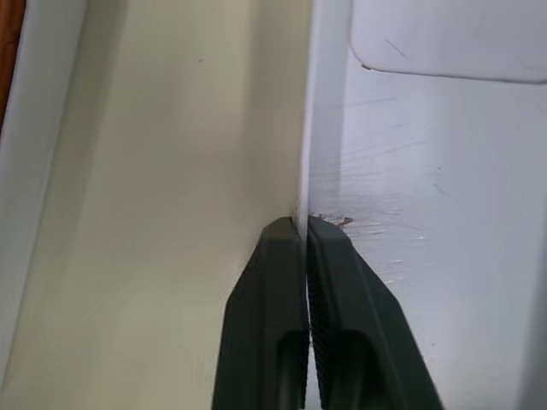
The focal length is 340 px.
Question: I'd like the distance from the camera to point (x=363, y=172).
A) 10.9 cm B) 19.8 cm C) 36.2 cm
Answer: A

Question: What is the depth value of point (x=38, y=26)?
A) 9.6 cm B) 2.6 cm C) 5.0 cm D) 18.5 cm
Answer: A

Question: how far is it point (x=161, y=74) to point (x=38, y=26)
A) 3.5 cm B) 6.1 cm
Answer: A

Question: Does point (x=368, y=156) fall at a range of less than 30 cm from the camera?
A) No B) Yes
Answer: B

